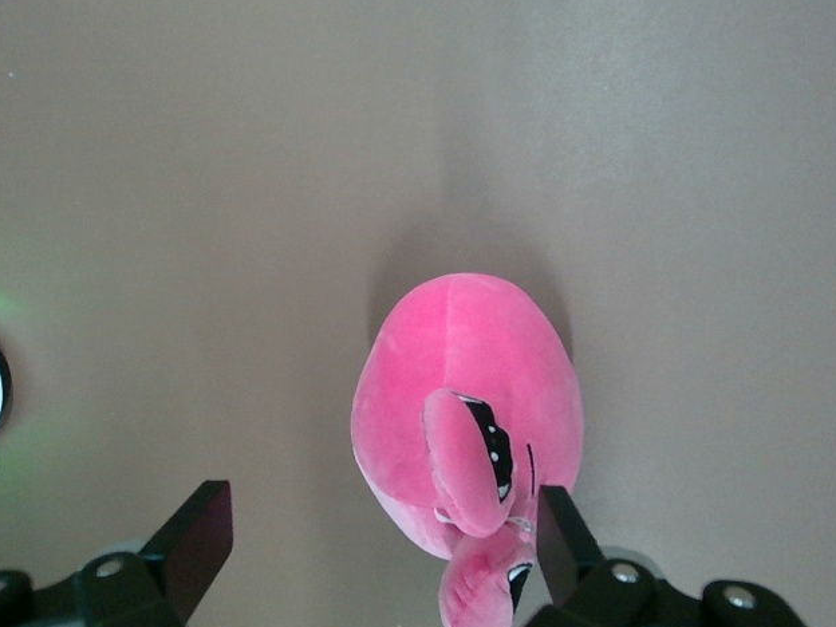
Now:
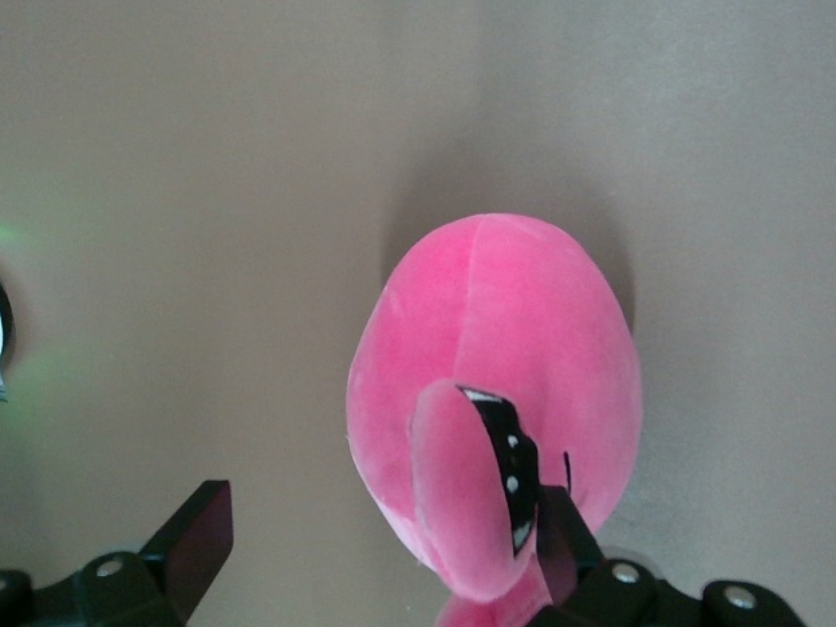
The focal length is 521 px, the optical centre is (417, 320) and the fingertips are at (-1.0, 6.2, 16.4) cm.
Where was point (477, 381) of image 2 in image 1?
[462, 391]
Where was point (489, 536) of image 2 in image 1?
[483, 484]
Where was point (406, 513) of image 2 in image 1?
[412, 501]
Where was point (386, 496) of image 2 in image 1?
[395, 490]
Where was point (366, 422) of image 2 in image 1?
[375, 435]
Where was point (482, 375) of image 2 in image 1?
[465, 389]
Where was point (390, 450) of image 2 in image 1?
[398, 453]
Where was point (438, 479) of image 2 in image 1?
[447, 448]
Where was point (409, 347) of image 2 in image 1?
[407, 374]
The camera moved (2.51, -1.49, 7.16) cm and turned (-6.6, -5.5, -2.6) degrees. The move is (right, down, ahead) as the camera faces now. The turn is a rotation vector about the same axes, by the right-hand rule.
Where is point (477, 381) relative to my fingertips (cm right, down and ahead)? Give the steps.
Match in image 1: (462, 391)
Lens distortion: small
With the camera's turn undone = (462, 391) rotated by (6.6, 5.5, 2.6) degrees = (510, 334)
Disparity in y = 334 - 381 = -47 px
Pixels from centre = 334 - 320 = 14 px
Depth = (focal length * move down - pixels from centre * move ahead) / disparity = (521 * (-1.49) - 14 * 7.16) / (-47) = (-776.29 - 100.24) / (-47) = -876.53 / (-47) = 18.6 cm
Right of the camera = (x - centre x) * depth / focal length = (477 - 417) * 18.6 / 521 = 2.1 cm
Down from the camera = (y - centre y) * depth / focal length = (381 - 320) * 18.6 / 521 = 2.2 cm
From the fingertips = (right, down, depth) - fingertips = (2.1, 2.2, 18.6) - (-1.0, 6.2, 16.4) = (3.1, -4.0, 2.2) cm
Would the fingertips close on that exact spot? no
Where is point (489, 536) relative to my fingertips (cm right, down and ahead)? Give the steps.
Match in image 1: (483, 484)
Lens distortion: small
With the camera's turn undone = (483, 484) rotated by (6.6, 5.5, 2.6) degrees = (526, 426)
Disparity in y = 426 - 536 = -110 px
Pixels from centre = 426 - 320 = 106 px
Depth = (focal length * move down - pixels from centre * move ahead) / disparity = (521 * (-1.49) - 106 * 7.16) / (-110) = (-776.29 - 758.96) / (-110) = -1535.25 / (-110) = 14.0 cm
Right of the camera = (x - centre x) * depth / focal length = (489 - 417) * 14.0 / 521 = 1.9 cm
Down from the camera = (y - centre y) * depth / focal length = (536 - 320) * 14.0 / 521 = 5.8 cm
From the fingertips = (right, down, depth) - fingertips = (1.9, 5.8, 14.0) - (-1.0, 6.2, 16.4) = (2.9, -0.4, -2.4) cm
Would the fingertips close on that exact spot? maybe
